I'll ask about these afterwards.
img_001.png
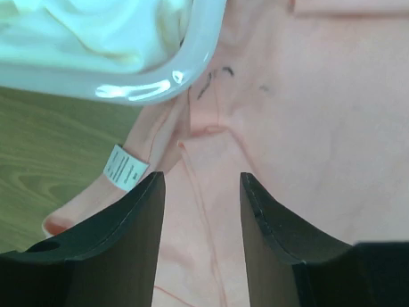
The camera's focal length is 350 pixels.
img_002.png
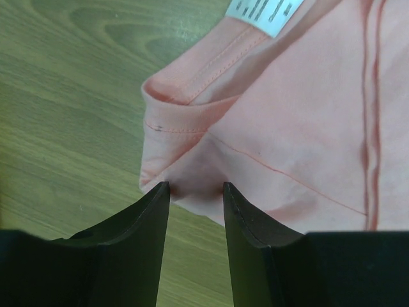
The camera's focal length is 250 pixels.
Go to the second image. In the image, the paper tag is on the right.
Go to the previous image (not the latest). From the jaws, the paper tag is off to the left as seen in the photo.
